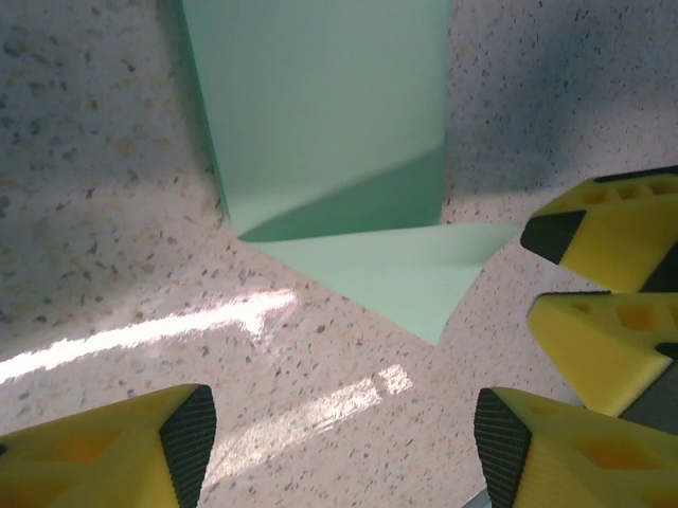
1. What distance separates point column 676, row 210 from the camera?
It's 15.4 cm away.
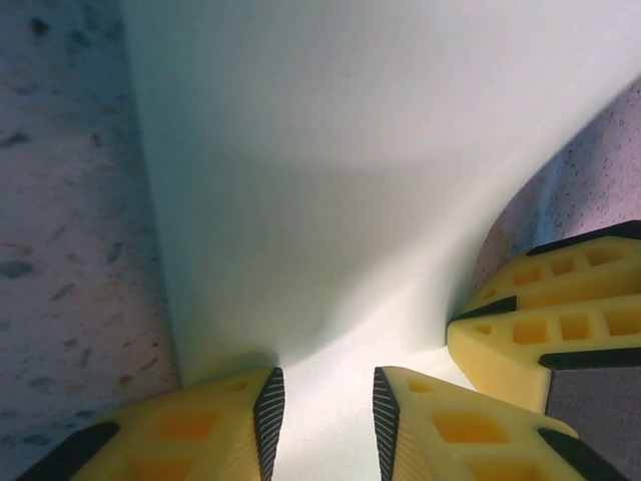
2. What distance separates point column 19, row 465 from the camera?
It's 6.4 cm away.
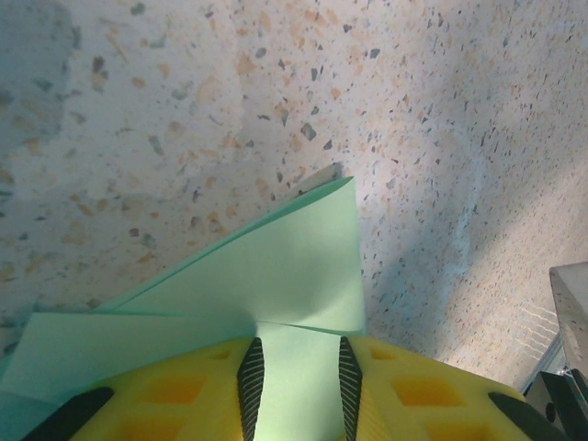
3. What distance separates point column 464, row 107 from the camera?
It's 12.8 cm away.
